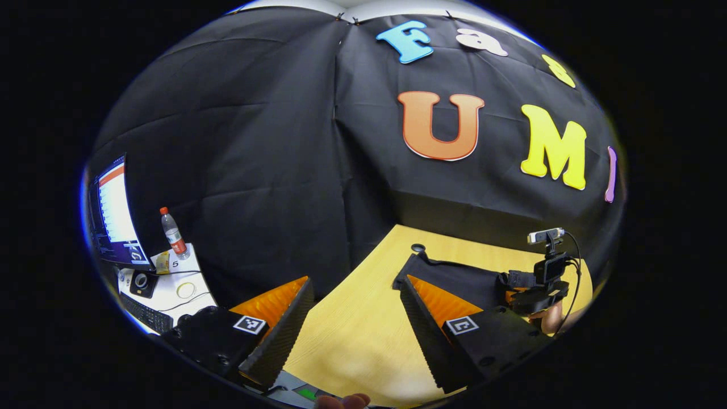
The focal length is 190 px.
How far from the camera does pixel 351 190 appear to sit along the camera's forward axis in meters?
0.795

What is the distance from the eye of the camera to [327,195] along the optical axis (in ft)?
2.505

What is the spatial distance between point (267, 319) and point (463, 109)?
660mm

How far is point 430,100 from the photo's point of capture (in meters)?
0.476

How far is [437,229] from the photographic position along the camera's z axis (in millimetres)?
630

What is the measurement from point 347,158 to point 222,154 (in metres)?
0.507

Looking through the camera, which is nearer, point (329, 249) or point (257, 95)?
point (257, 95)

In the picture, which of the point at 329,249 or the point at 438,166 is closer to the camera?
the point at 438,166

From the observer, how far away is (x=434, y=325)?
0.073 meters

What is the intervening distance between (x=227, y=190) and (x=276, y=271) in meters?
0.449

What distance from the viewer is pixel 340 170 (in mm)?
771

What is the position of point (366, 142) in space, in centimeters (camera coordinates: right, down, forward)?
(1.6, -28.4, 65.9)

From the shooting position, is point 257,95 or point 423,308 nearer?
point 423,308

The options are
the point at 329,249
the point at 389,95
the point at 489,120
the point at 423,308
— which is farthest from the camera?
the point at 329,249

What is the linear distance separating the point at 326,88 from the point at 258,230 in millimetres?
716

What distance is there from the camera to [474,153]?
46.0 centimetres

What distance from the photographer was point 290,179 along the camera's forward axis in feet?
2.127

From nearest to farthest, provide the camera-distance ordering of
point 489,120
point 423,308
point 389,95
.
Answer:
point 423,308
point 489,120
point 389,95

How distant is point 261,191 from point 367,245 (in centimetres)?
56.0

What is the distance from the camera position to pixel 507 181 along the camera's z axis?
429mm

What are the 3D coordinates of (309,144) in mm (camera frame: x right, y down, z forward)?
(-206, -281, 652)

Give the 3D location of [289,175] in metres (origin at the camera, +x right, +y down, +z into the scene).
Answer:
(-0.277, -0.135, 0.641)

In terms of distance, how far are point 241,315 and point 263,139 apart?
64.9 cm
